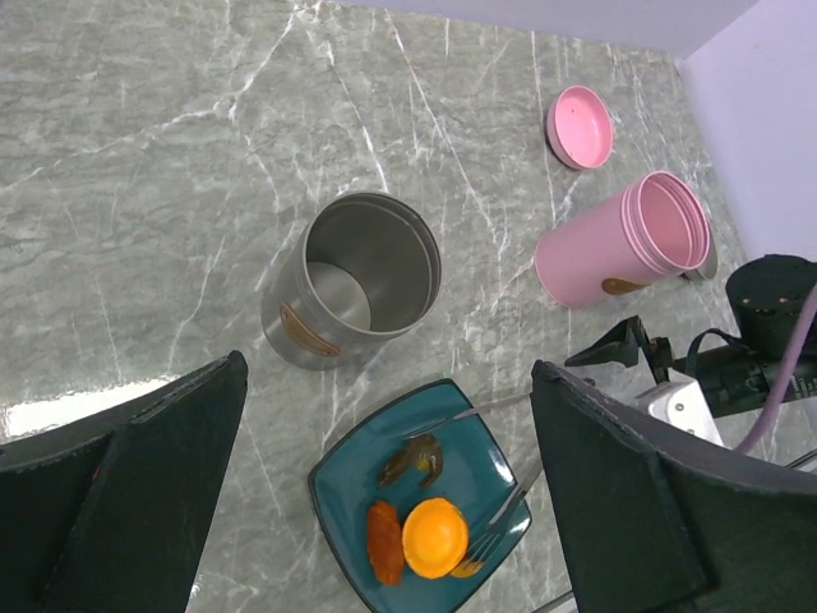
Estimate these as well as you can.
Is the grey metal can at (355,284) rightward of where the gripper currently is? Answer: nope
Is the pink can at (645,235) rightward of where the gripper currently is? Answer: yep
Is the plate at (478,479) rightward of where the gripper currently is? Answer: yep
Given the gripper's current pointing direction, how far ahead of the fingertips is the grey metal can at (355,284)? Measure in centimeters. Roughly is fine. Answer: approximately 25 cm
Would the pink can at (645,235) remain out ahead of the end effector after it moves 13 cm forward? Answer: yep
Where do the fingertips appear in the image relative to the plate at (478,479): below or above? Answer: above
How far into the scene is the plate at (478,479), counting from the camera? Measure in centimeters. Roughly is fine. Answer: approximately 49 cm
